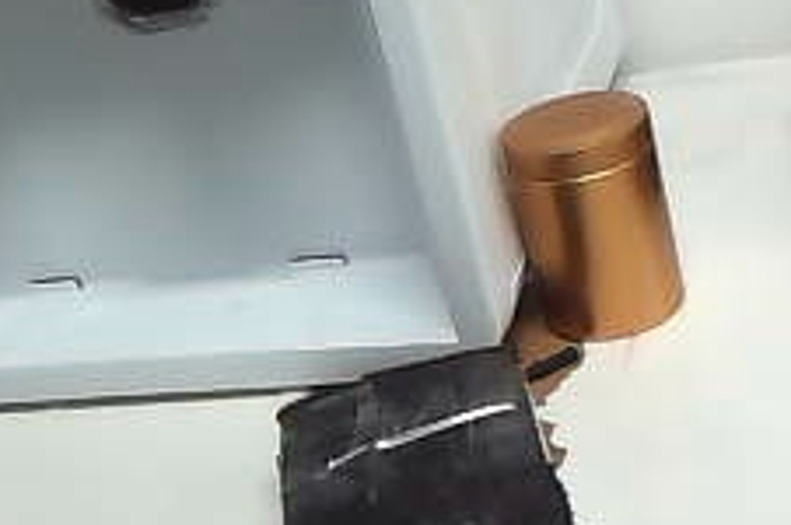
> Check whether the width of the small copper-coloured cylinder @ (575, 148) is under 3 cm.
no
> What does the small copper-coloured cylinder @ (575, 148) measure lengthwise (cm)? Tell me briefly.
Estimated 7 cm.
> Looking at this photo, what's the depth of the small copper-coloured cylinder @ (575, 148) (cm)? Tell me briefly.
Close to 45 cm.
